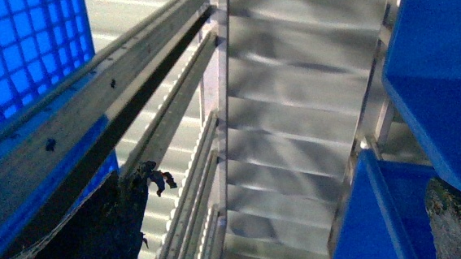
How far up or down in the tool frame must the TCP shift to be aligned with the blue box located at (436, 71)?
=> 9.3 centimetres down
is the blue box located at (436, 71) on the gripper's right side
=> yes
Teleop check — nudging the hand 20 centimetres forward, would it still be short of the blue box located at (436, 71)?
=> yes
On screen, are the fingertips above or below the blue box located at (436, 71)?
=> below
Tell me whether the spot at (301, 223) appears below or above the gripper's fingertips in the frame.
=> below
